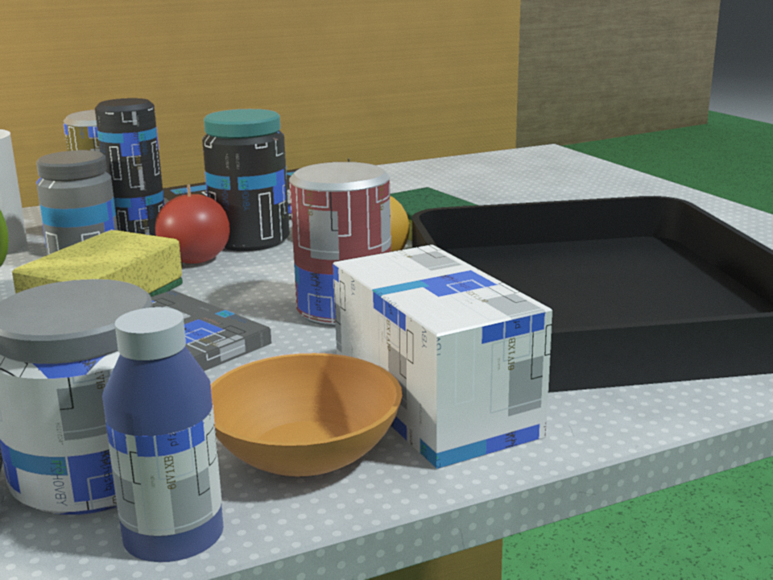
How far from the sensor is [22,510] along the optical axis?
0.48 m

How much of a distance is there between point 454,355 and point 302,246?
8.95 inches

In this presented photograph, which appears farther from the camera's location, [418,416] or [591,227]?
[591,227]

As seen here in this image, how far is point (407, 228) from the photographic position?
812mm

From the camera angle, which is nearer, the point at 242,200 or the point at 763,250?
the point at 763,250

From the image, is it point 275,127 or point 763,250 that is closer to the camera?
point 763,250

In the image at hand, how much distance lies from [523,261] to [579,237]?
0.08 metres

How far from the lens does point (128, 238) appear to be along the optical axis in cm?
78.3

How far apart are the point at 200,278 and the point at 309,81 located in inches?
20.20

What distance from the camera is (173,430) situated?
41.8 cm

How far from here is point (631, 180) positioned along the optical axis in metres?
1.10

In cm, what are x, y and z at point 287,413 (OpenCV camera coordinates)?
(-5.9, 7.4, 55.8)

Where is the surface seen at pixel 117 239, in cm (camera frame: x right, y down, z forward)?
(-22.4, -4.2, 78.1)

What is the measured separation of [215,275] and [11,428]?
1.185 ft

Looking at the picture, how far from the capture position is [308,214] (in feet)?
2.21

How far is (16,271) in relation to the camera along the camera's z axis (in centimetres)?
71.3

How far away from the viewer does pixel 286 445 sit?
0.47m
